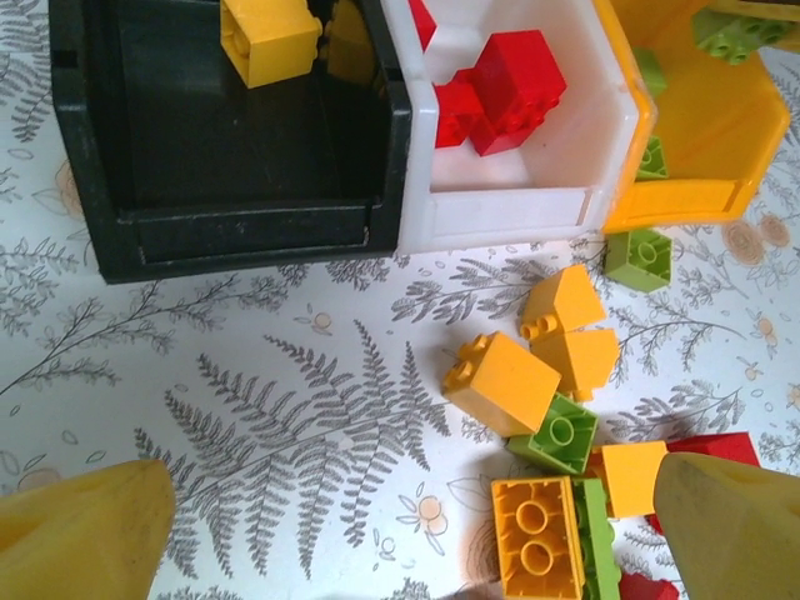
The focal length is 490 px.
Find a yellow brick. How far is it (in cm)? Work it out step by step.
Location: (498, 381)
Edges: (458, 356), (546, 414)
Apparent size = √((546 - 458)² + (414 - 356)²) = 105 px
Real size ≈ 4.9 cm
Depth = focal length × real size / apparent size = 490 × 4.9 / 105 = 22.9 cm
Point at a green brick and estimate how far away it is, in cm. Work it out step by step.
Location: (559, 449)
Edges: (540, 467), (574, 404)
Apparent size = √((574 - 540)² + (467 - 404)²) = 72 px
Real size ≈ 3.5 cm
Depth = focal length × real size / apparent size = 490 × 3.5 / 72 = 23.8 cm
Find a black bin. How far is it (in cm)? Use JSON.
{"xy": [206, 174], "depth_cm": 23.5}
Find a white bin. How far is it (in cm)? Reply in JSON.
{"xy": [565, 178], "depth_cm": 27.2}
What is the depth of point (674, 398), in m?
0.287
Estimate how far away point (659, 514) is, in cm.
9.3
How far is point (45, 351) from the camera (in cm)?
19.3
